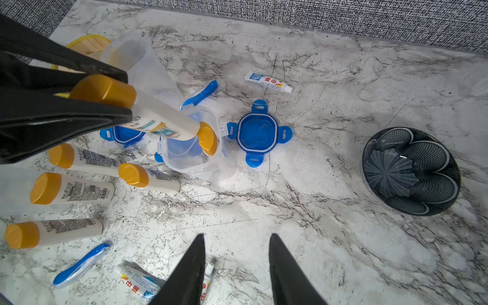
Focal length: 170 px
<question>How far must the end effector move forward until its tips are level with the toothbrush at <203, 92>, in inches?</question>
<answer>Estimated 13.1 inches.</answer>
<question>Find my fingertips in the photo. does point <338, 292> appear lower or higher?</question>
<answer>Point <338, 292> is lower in the photo.</answer>
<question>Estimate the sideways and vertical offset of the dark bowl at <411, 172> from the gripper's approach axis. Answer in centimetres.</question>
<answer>The sideways and vertical offset from the gripper's axis to the dark bowl at <411, 172> is 27.5 centimetres to the right and 6.6 centimetres down.</answer>
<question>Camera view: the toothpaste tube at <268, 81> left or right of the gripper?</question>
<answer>Looks like right.</answer>
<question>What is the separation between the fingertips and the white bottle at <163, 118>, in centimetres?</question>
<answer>About 10.9 centimetres from the white bottle at <163, 118>.</answer>
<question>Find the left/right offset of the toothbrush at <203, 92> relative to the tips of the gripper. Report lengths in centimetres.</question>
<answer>Something like 8.0 centimetres to the left.</answer>
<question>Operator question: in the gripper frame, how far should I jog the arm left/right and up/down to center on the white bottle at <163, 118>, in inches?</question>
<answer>The gripper should go 2.5 inches to the left and 1.7 inches up.</answer>
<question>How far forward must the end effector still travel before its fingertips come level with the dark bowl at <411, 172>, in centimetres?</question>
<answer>Estimated 16.6 centimetres.</answer>
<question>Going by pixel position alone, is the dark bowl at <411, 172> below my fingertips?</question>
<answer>No.</answer>
